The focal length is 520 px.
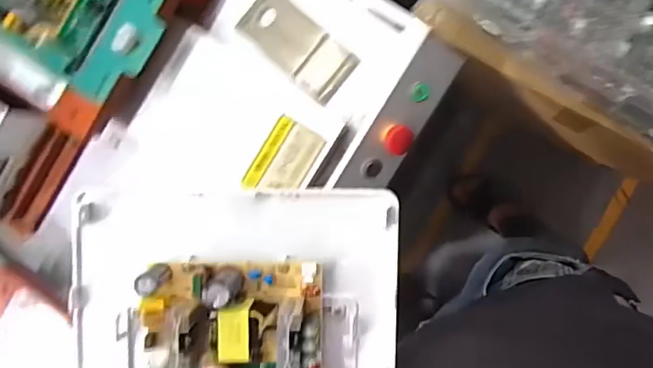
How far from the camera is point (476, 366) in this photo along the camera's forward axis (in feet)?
1.067

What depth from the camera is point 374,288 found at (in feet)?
1.057

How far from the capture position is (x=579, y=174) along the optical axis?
124.9 cm

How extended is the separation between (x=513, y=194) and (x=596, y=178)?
0.213 meters

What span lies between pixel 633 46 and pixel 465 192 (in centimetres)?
91.4

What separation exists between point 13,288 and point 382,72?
383 millimetres

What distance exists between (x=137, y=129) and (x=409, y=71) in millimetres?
266

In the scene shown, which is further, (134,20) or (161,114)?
(161,114)

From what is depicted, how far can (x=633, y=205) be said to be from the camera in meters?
1.251

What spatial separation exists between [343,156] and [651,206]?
1102mm

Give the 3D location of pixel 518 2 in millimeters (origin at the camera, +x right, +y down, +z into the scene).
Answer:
(175, -166, 447)

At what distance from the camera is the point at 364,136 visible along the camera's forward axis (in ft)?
1.622

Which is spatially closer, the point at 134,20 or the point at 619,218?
the point at 134,20

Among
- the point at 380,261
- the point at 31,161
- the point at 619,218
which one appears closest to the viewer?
the point at 380,261

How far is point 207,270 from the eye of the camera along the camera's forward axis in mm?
307

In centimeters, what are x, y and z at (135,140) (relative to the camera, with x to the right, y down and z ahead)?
(-18.1, -4.4, 54.1)

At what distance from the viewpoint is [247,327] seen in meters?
0.298

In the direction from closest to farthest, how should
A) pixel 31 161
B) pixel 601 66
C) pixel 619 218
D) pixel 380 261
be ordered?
pixel 380 261
pixel 601 66
pixel 31 161
pixel 619 218

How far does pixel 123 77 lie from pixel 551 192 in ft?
3.595

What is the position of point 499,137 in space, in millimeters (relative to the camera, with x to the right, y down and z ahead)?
(442, -119, 1275)

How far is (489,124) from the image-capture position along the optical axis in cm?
127.0

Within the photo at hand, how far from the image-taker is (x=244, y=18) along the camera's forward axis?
1.675 feet

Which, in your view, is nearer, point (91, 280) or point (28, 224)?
point (91, 280)
